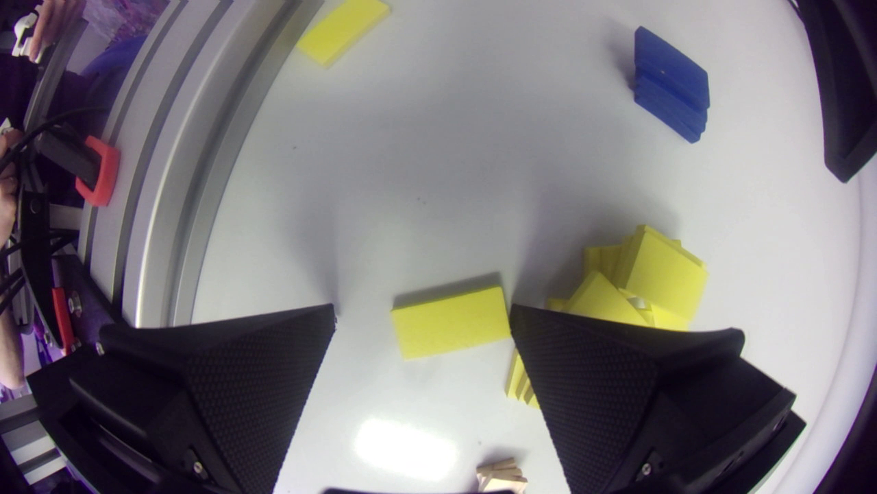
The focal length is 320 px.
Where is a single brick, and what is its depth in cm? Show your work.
Pixel: (451, 322)
Edge pixels: (395, 335), (506, 311)
Size in pixels = sqrt((506 - 395)**2 + (335 - 311)**2) = 114 px
Physical size ~ 4.2 cm
Distance = focal length * physical size / size in pixels = 320 * 4.2 / 114 = 11.8 cm
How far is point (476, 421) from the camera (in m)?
0.115
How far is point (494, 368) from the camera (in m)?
0.116
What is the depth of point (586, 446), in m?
0.057
